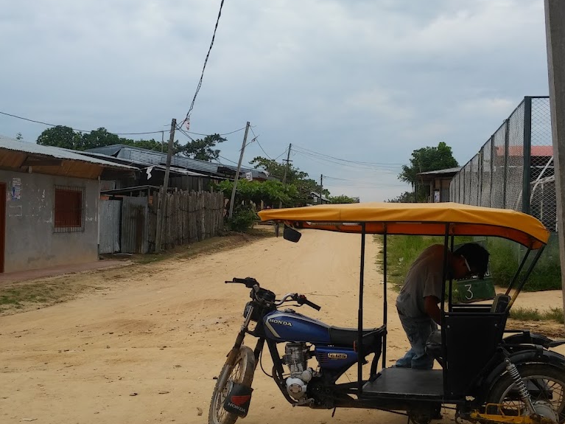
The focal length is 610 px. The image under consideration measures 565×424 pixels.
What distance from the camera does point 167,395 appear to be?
18.9 ft

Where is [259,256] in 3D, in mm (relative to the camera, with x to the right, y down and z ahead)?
(-757, 1494, 20338)

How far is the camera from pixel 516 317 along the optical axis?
932cm

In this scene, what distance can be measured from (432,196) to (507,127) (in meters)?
24.2

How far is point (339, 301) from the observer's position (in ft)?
36.4

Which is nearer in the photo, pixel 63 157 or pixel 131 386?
pixel 131 386

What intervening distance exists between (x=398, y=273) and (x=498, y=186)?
10.4 feet

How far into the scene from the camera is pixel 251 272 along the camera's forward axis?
15697 mm

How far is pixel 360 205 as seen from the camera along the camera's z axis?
175 inches

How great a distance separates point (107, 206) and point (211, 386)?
15708mm

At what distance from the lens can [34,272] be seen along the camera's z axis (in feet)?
49.8

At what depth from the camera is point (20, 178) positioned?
49.5 feet

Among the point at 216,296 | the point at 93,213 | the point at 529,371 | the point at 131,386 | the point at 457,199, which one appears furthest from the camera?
the point at 457,199

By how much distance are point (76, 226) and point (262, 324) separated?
558 inches

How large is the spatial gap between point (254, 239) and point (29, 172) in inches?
605

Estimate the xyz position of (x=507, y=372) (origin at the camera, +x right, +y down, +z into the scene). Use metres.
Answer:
(1.57, 1.12, 4.25)

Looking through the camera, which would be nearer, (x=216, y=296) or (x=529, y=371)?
(x=529, y=371)

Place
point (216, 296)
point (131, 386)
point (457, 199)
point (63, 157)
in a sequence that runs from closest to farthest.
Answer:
point (131, 386) < point (216, 296) < point (63, 157) < point (457, 199)

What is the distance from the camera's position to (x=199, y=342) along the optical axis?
26.5ft

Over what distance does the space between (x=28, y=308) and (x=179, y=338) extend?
4237 mm

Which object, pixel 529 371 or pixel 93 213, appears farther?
pixel 93 213

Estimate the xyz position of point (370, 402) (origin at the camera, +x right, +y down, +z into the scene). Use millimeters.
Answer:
(642, 1392, 4469)

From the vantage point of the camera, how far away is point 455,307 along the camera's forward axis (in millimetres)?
5364
